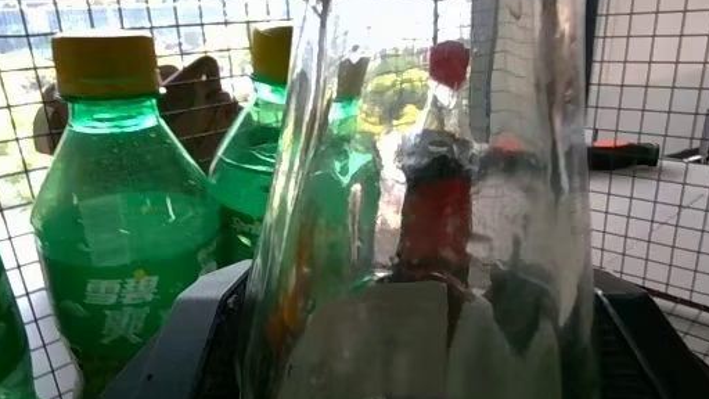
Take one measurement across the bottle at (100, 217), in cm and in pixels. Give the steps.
Real span ~ 5.5 cm
Endpoints: (36, 233), (210, 192)
Span in pixels = sqrt((210 - 36)**2 + (233 - 192)**2) = 179 px
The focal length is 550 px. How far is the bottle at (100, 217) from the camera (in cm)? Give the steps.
Depth = focal length * real span / span in pixels = 550 * 5.5 / 179 = 16.9 cm
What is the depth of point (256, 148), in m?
0.197
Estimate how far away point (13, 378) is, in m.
0.156
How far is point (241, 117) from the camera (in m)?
0.209
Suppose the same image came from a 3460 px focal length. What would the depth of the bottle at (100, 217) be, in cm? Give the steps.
Depth = focal length * real span / span in pixels = 3460 * 5.5 / 179 = 106.3 cm
